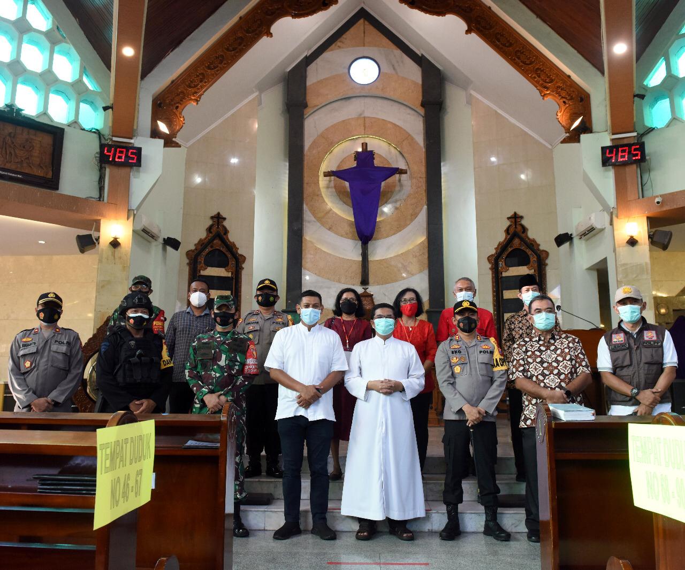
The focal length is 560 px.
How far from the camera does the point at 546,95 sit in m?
6.86

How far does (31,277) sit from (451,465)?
846 cm

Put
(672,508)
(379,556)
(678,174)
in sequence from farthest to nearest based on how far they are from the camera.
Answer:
(678,174)
(379,556)
(672,508)

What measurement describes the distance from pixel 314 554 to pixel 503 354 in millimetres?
1795

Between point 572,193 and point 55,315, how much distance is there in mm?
6502

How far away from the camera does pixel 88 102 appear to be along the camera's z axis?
6.78 metres

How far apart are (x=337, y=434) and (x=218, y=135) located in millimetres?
6200

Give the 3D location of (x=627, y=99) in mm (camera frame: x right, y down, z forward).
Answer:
(3107, -2021, 6156)

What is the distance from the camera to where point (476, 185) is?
872 cm

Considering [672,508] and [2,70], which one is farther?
[2,70]

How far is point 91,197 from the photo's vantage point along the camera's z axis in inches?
259

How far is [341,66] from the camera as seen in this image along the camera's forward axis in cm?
950

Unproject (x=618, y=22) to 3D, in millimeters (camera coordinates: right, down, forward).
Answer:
(2879, -2740, 5883)

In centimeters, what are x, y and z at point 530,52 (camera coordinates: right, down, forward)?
(229, -284, 689)

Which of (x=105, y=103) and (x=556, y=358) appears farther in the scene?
(x=105, y=103)

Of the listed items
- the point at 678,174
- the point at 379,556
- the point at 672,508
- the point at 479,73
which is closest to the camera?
the point at 672,508

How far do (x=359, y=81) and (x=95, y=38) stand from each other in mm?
4229

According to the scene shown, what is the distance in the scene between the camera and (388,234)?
9.13 m

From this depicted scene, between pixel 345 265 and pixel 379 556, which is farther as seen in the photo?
pixel 345 265

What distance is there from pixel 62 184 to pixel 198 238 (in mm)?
2336

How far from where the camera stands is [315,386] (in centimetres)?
347

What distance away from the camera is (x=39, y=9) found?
6.55m

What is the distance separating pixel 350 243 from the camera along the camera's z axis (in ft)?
30.0
